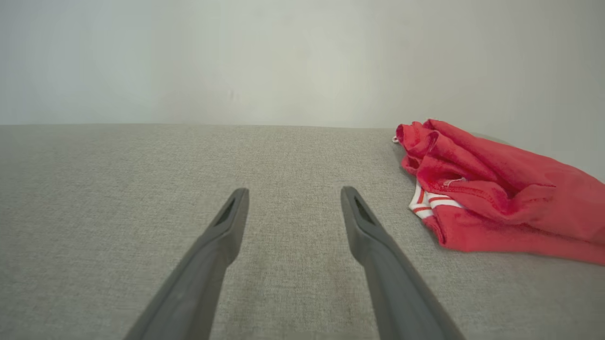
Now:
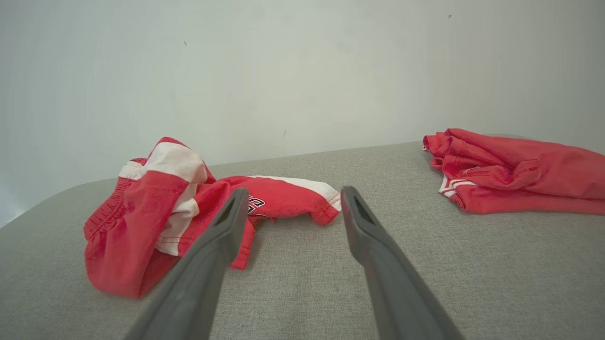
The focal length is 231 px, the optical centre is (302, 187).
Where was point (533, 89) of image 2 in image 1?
[518, 88]
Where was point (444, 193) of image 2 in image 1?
[416, 212]
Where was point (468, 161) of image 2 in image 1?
[452, 168]
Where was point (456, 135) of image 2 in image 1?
[439, 129]
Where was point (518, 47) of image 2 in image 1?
[515, 35]
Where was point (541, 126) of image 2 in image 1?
[515, 131]
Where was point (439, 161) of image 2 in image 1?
[414, 162]
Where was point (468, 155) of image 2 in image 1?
[454, 161]
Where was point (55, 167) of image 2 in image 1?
out of view
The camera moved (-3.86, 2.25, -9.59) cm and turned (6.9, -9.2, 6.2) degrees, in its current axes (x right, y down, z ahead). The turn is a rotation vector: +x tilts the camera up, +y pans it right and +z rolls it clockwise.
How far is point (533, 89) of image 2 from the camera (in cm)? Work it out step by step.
In image 1: (518, 88)
Lens distortion: too large to triangulate
Depth ≈ 47.7 cm
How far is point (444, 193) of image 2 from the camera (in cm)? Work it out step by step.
In image 1: (416, 212)
Lens distortion: small
Corrected for the turn = (416, 212) rotated by (-6.9, 9.2, -6.2) degrees = (473, 228)
Disparity in y = 228 - 193 = 35 px
Pixels from centre = 228 - 187 = 41 px
Depth = (focal length × move down - pixels from centre × move ahead) / disparity = (231 × 2.25 - 41 × (-9.59)) / 35 = (519.75 - (-393.19)) / 35 = 912.94 / 35 = 26.1 cm
